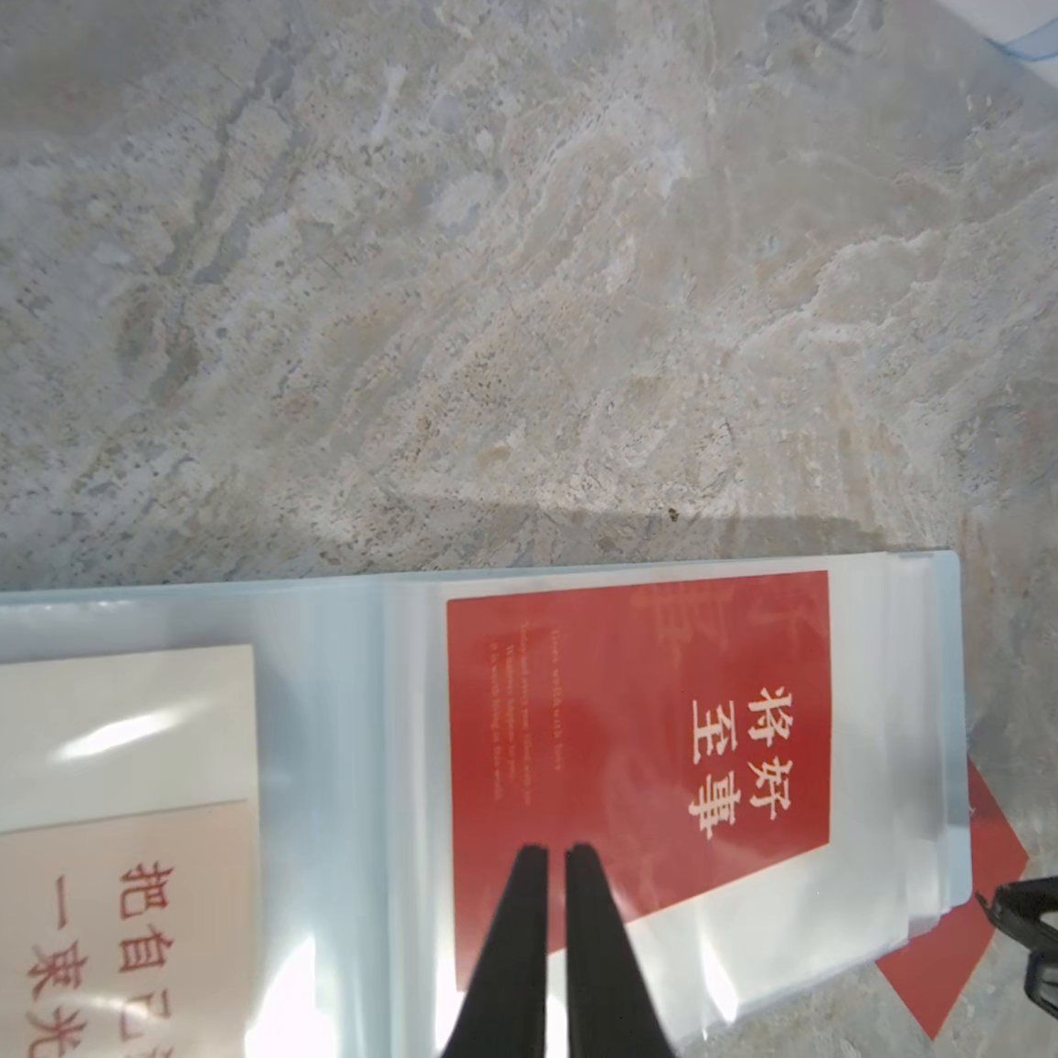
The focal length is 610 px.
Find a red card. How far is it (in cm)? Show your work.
Position in the image: (640, 705)
Endpoints: (628, 586), (652, 912)
Span in pixels = √((652 − 628)² + (912 − 586)²) = 327 px
Real span ≈ 9.6 cm
Depth = focal length × real span ÷ span in pixels = 610 × 9.6 ÷ 327 = 17.9 cm
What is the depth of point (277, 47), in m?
0.168
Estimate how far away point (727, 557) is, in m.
0.226
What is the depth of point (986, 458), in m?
0.288
